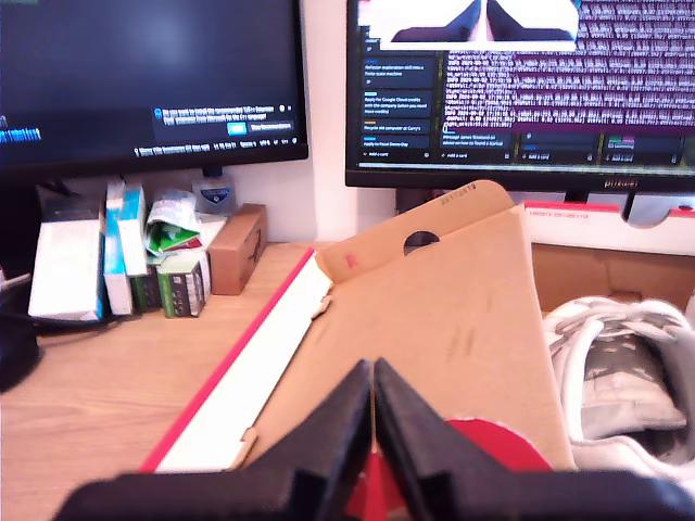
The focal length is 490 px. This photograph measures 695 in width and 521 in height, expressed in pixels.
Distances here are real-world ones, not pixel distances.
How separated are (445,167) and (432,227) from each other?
64 millimetres

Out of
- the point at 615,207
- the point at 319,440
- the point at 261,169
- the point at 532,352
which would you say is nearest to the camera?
the point at 319,440

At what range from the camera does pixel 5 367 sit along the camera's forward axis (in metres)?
0.38

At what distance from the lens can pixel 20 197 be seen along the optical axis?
19.23 inches

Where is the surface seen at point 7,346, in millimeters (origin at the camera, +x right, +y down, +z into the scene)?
(-276, 60, 386)

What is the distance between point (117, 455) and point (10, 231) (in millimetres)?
305

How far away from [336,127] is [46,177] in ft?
1.01

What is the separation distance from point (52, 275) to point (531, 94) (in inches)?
18.51

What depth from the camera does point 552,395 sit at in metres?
0.21

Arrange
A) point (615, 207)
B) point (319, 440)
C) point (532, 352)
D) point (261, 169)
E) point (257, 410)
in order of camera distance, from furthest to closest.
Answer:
point (261, 169)
point (615, 207)
point (257, 410)
point (532, 352)
point (319, 440)

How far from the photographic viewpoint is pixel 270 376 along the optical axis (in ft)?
1.21

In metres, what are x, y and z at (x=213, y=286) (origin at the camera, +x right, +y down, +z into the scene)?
(-0.152, 0.016, 0.509)

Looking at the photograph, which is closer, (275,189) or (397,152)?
(397,152)

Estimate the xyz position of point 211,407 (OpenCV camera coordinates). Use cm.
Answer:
(-9.4, 8.7, 31.3)

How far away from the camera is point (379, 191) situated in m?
0.63

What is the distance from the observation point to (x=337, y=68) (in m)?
0.56

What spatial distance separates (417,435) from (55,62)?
482mm

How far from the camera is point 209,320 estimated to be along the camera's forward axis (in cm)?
46.8

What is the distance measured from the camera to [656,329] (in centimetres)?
28.6

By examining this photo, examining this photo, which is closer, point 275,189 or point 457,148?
point 457,148

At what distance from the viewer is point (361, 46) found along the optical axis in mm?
467

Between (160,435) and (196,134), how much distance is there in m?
0.30

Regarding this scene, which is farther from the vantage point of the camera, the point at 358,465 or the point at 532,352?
the point at 532,352
